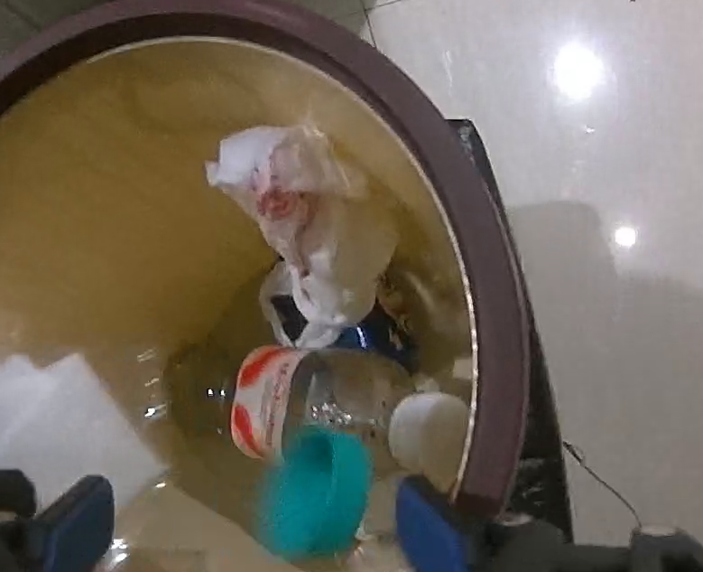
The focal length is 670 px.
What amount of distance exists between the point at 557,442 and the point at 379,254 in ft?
0.72

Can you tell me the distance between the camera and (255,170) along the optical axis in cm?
24.4

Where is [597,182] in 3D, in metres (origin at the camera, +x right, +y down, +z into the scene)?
(0.256, -0.108, 0.657)

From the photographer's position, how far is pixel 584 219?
2.149 ft

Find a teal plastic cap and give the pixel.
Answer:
[314,492]

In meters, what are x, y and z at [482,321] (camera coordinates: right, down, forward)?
(0.031, 0.008, 0.156)

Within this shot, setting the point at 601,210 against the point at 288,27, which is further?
the point at 601,210

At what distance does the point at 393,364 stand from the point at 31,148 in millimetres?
178

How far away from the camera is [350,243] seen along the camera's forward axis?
0.26 metres

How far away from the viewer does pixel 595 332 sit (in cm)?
63.4

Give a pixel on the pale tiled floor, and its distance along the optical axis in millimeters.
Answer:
[698,14], 654 millimeters

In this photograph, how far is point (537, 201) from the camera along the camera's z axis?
670mm

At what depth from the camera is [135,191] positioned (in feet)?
0.98

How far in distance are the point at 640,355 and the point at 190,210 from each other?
0.48m

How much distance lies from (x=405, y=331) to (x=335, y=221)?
6.7 cm

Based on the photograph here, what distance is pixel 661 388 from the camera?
1.992 ft

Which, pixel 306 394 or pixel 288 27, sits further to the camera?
pixel 306 394

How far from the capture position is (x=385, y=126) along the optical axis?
0.612 feet

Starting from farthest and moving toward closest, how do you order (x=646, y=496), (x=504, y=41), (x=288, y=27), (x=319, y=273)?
(x=504, y=41) → (x=646, y=496) → (x=319, y=273) → (x=288, y=27)
